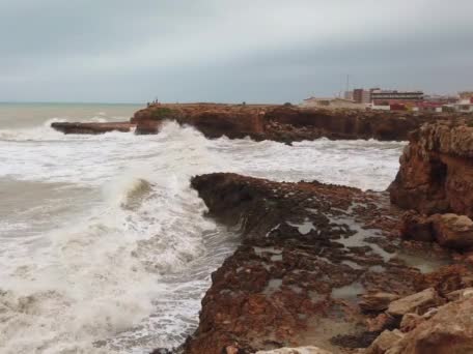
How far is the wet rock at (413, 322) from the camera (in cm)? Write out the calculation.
Endpoints: (402, 331), (421, 315)
Actual size ≈ 21.7 cm
Size in the image = √((421 − 402)² + (331 − 315)²) = 25 px
Focal length ≈ 490 px
Depth = focal length × actual size / size in the image = 490 × 21.7 / 25 = 425.3 cm
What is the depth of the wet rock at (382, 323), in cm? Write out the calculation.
Endpoints: (367, 325), (400, 316)
Actual size ≈ 35.0 cm
Size in the image = √((400 − 367)² + (325 − 316)²) = 34 px
Depth = focal length × actual size / size in the image = 490 × 35.0 / 34 = 504.4 cm
